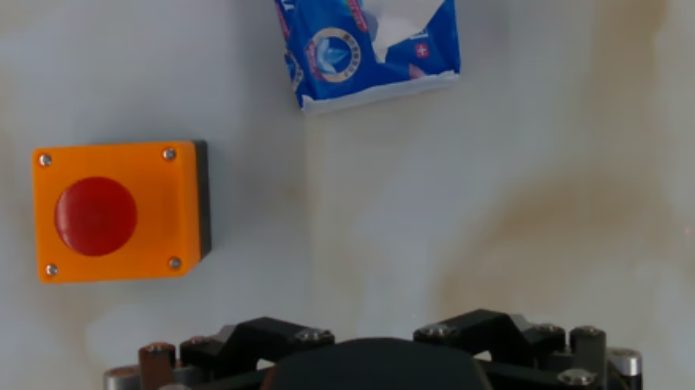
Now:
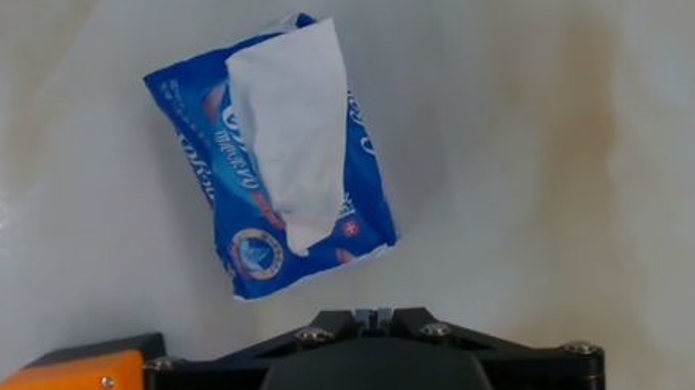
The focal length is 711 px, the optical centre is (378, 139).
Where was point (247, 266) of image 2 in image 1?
[321, 66]
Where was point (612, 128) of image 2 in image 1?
[663, 6]
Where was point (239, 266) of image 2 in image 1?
[313, 66]
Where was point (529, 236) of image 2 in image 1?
[575, 95]
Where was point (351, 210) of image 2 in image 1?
[425, 34]
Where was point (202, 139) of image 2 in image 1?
out of view
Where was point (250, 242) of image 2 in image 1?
[330, 41]
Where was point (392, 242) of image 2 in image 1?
[457, 71]
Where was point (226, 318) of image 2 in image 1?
[274, 135]
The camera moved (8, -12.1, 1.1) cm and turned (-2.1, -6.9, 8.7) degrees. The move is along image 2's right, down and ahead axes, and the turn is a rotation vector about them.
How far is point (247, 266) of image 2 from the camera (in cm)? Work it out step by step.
Same point in image 1: (321, 66)
Lens distortion: small
Corrected for the turn = (321, 66) rotated by (2.1, 6.9, -8.7) degrees = (394, 43)
Shift in y = 43 - 266 = -223 px
Pixels from centre = 43 - 139 = -96 px
Depth = (focal length × move down - pixels from centre × move ahead) / shift = (711 × (-12.1) - (-96) × 1.1) / (-223) = (-8603.1 - (-105.6)) / (-223) = -8497.5 / (-223) = 38.1 cm
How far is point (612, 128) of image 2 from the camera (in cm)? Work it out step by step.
Same point in image 1: (663, 6)
Lens distortion: small
Corrected for the turn = (663, 6) rotated by (2.1, 6.9, -8.7) degrees = (743, -81)
Shift in y = -81 - 128 = -209 px
Pixels from centre = -81 - 139 = -220 px
Depth = (focal length × move down - pixels from centre × move ahead) / shift = (711 × (-12.1) - (-220) × 1.1) / (-209) = (-8603.1 - (-242)) / (-209) = -8361.1 / (-209) = 40.0 cm
